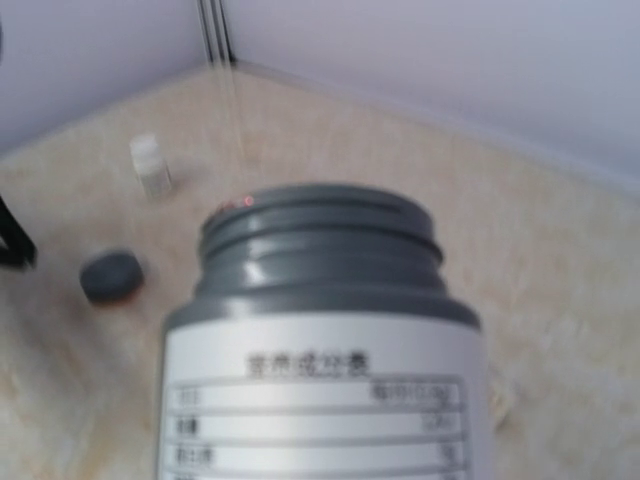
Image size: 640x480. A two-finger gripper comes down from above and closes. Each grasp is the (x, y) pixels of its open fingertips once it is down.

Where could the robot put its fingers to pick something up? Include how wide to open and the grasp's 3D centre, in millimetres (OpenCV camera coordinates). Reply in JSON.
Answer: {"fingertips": [[74, 300], [153, 265]], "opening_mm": 73, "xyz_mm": [-169, 36, 413]}

